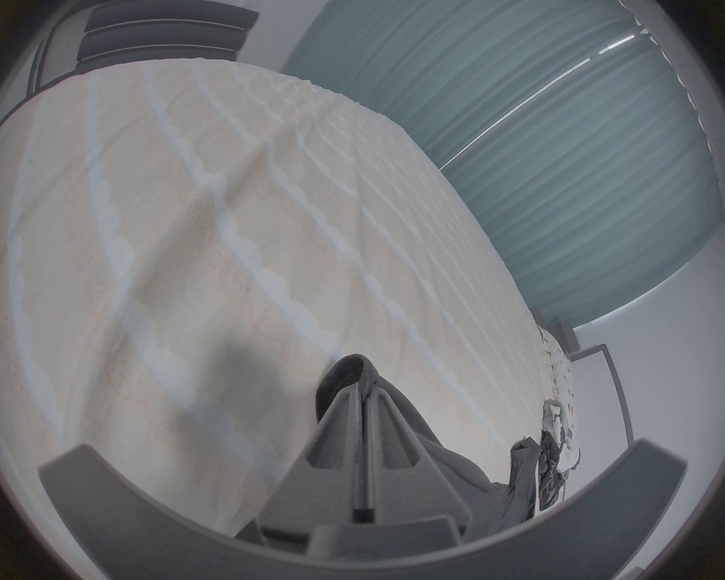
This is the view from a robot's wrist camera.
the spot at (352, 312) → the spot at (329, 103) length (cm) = 49.1
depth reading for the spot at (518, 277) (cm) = 128.4
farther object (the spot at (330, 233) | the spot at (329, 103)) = spot at (329, 103)
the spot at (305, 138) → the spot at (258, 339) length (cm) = 26.1
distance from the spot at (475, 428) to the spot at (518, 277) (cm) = 152.2
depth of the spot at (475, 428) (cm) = 20.2
